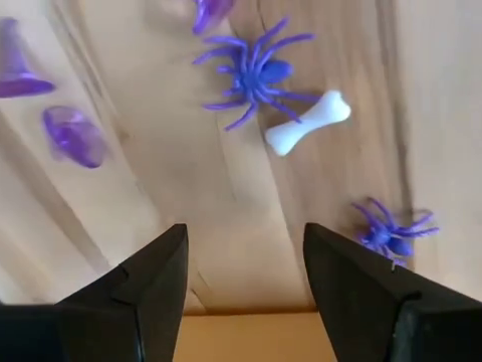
* **left or right the small white bone at column 306, row 121:** right
* **lateral gap to the witch hat at column 14, row 72:** left by 3 inches
* **the spider at column 256, row 68 observed depth:** 4 inches
